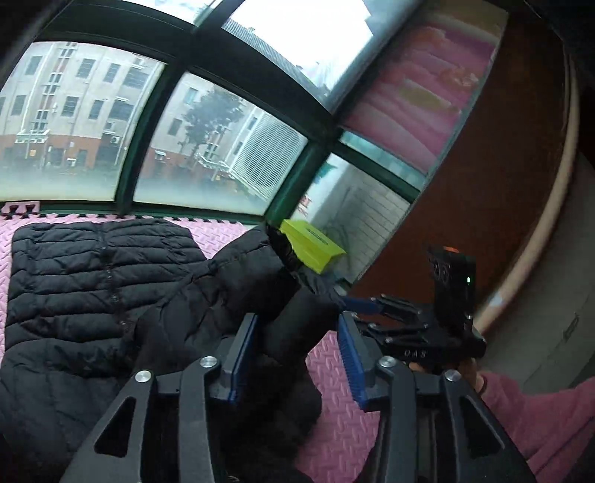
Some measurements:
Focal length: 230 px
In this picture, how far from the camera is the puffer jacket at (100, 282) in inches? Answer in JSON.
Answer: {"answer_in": 12}
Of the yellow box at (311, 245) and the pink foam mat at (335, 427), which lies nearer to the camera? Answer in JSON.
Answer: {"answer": "pink foam mat"}
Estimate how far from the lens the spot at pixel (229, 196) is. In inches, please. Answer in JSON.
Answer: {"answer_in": 35}
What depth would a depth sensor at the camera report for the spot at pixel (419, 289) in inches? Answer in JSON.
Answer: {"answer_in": 28}
